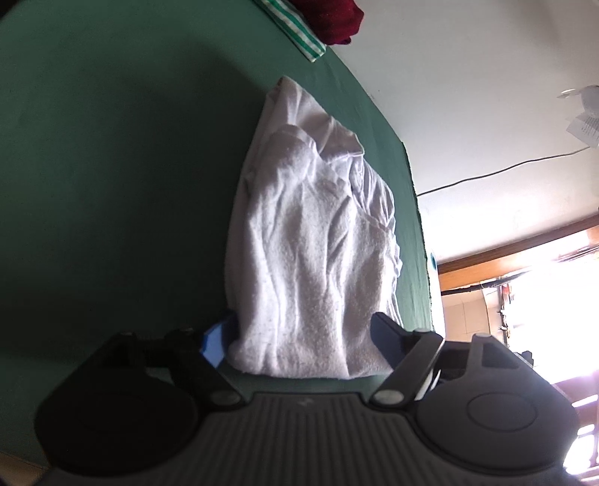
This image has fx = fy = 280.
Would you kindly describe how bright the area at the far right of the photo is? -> It is very bright and overexposed, with much of the detail washed out.
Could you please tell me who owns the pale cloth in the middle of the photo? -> Sorry, the photo can't show that.
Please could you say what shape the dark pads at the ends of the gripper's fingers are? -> They are broad and rounded, roughly like ovals.
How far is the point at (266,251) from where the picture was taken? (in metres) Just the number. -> 0.154
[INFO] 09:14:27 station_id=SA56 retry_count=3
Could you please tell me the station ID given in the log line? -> It is SA56.
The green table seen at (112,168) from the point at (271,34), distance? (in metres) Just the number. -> 0.333
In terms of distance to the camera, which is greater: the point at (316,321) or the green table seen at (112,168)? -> point at (316,321)
